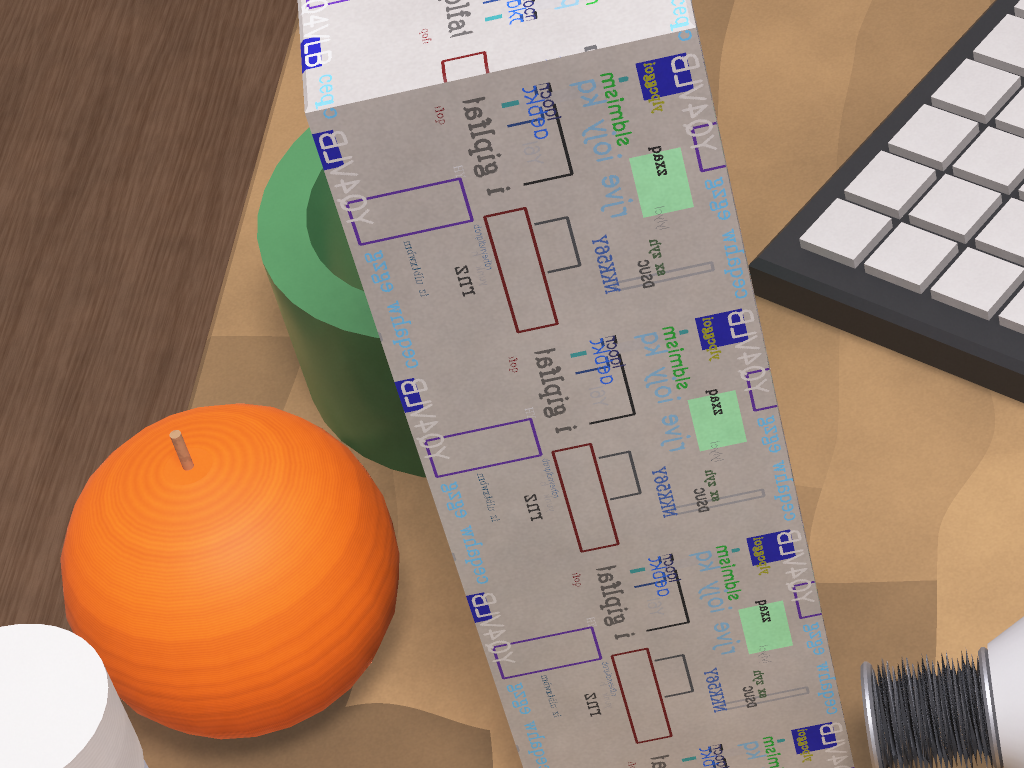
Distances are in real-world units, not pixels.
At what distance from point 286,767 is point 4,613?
127.6 cm

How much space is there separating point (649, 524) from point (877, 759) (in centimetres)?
7.2

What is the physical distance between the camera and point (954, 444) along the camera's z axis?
739 millimetres

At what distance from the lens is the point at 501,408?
0.592 m

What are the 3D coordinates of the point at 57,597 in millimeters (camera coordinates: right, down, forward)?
(-279, 131, 1962)

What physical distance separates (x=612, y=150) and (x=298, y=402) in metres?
0.257

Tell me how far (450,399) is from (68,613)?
0.488 feet

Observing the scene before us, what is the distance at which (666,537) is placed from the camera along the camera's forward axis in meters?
0.620

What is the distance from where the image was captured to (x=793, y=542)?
24.59 inches

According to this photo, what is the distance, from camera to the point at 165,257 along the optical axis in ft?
7.092

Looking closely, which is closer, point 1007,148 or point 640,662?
point 640,662

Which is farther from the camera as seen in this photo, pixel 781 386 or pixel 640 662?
pixel 781 386

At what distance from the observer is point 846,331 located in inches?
30.26

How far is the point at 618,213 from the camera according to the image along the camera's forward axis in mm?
561

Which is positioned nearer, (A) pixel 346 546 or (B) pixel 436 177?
(B) pixel 436 177

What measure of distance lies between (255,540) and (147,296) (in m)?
1.477

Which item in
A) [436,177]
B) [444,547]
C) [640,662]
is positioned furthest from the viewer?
[444,547]

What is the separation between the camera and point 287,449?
2.268 feet

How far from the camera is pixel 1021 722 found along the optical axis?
0.633 m

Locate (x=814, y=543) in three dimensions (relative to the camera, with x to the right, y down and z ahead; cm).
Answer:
(6.9, 3.6, 72.7)

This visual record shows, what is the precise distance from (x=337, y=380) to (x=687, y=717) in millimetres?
143

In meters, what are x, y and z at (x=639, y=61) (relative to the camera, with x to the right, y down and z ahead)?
(0.021, -0.054, 0.537)

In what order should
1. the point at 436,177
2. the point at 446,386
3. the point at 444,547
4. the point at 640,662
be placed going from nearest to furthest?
the point at 436,177 → the point at 446,386 → the point at 640,662 → the point at 444,547
